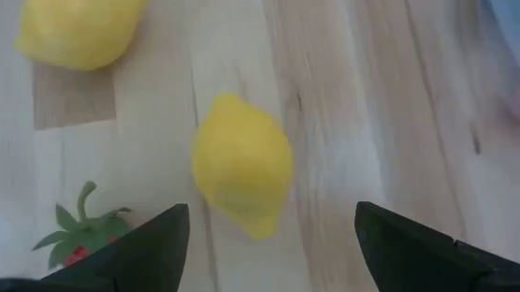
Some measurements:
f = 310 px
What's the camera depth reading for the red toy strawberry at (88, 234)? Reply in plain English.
Looking through the camera, the red toy strawberry at (88, 234) is about 153 millimeters away.
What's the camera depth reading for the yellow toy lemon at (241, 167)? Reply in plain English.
Looking through the camera, the yellow toy lemon at (241, 167) is about 122 millimeters away.
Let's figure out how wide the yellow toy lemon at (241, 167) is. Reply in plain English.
Side to side, the width of the yellow toy lemon at (241, 167) is about 46 millimeters.
